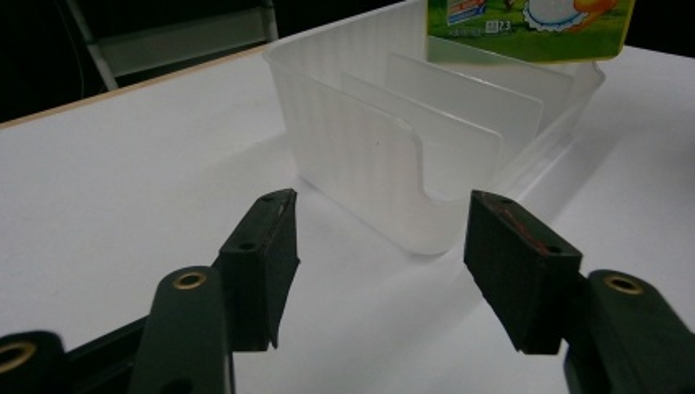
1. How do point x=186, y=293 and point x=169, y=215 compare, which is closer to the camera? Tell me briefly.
Of point x=186, y=293 and point x=169, y=215, nearest the camera position is point x=186, y=293.
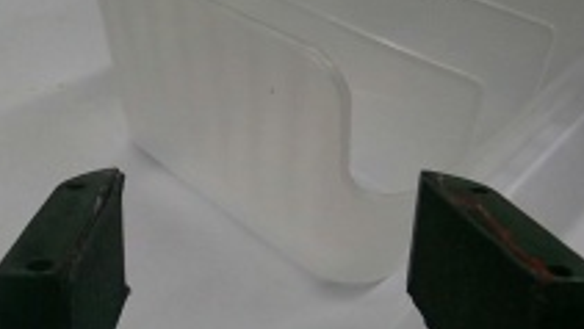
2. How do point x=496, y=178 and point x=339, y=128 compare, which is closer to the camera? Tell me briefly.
Of point x=496, y=178 and point x=339, y=128, nearest the camera position is point x=339, y=128.
